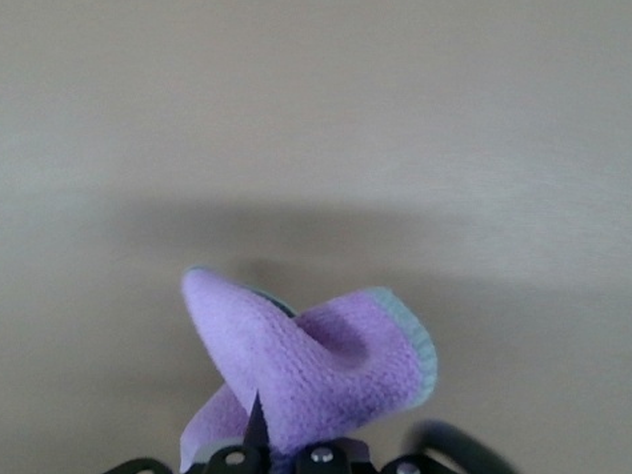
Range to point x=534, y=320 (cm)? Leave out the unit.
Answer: 29.3
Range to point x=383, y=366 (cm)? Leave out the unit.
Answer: 14.3
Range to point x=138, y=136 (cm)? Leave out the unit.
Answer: 32.4
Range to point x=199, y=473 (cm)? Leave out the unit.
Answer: 12.2
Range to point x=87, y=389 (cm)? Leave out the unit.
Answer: 33.4
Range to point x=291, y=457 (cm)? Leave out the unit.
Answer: 12.6
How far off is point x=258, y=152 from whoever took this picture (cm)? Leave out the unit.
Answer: 31.3
